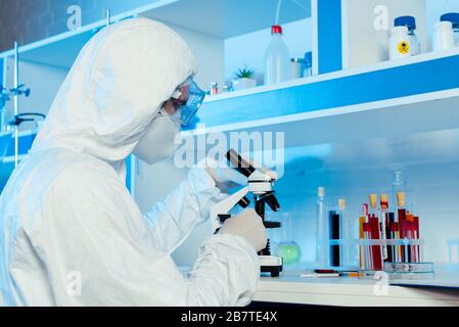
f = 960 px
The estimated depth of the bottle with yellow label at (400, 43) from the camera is 2.67 metres.
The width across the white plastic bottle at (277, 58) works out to 0.08 metres.
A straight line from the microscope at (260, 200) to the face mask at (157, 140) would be 0.43 metres long.
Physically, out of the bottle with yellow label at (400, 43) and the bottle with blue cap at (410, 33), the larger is the bottle with blue cap.
